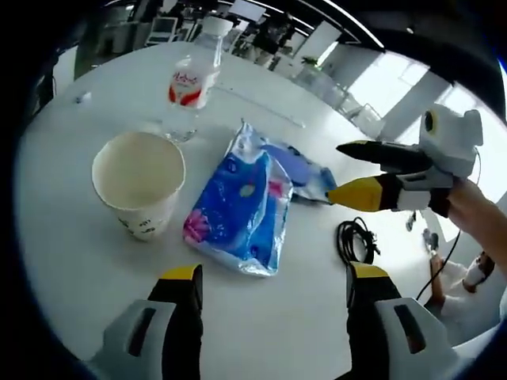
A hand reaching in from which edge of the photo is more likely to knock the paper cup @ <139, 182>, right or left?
Left.

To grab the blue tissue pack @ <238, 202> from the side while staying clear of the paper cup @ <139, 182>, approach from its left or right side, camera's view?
Right.

